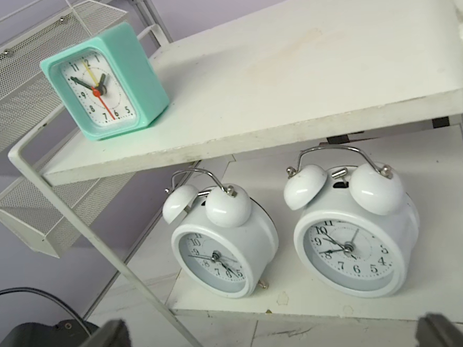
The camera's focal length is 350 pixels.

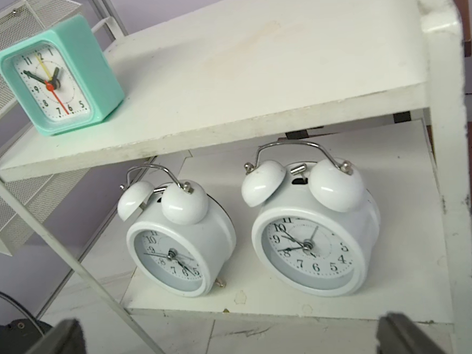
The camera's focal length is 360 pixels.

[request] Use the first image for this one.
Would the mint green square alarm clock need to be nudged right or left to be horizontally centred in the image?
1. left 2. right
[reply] 2. right
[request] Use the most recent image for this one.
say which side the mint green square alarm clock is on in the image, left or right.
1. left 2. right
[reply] 1. left
